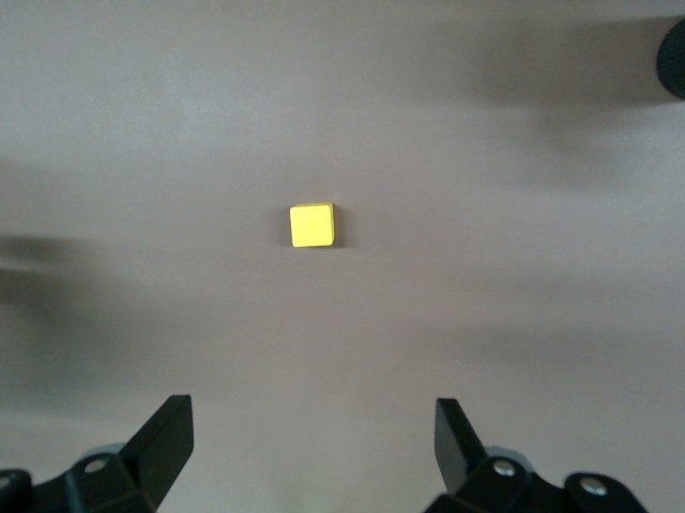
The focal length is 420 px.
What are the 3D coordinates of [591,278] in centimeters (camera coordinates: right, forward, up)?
(32.5, 54.3, -2.7)

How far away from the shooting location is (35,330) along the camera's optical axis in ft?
2.049

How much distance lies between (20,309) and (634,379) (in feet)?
2.935

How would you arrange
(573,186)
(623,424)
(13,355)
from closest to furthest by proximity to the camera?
(573,186), (623,424), (13,355)

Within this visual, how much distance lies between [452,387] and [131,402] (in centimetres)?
48.9

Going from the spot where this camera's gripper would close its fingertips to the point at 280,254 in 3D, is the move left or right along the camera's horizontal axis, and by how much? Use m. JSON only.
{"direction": "left", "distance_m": 0.077}

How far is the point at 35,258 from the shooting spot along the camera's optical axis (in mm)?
600

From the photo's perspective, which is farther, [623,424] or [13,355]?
[13,355]

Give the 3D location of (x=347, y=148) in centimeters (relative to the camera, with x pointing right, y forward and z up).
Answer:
(0.3, 53.4, 14.2)

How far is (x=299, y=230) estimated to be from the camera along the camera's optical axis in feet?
1.679

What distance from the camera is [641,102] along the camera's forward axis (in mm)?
496

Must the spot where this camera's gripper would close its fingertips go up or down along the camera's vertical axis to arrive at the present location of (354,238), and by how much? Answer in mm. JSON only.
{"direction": "up", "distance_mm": 86}

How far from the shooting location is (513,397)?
0.585m

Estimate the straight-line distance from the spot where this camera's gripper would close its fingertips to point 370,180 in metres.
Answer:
0.412

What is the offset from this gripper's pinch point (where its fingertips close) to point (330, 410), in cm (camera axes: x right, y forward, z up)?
(-1.1, 45.0, -16.7)

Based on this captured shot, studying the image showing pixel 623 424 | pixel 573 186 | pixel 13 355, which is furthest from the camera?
pixel 13 355

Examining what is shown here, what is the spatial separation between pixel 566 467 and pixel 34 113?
90.0 cm

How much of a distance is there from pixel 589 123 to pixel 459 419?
50.8 centimetres

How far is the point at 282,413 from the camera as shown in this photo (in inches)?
24.43

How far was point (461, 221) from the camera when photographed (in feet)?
1.778

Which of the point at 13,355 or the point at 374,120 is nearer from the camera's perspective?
the point at 374,120

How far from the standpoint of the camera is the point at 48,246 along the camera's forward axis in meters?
0.595

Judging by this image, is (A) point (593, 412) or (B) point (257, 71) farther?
(A) point (593, 412)

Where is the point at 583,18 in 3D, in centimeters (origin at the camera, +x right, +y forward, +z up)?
(28.1, 48.3, 28.2)

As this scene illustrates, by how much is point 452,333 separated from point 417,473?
0.231 meters

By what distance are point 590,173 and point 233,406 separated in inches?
23.26

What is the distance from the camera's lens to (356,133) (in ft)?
1.738
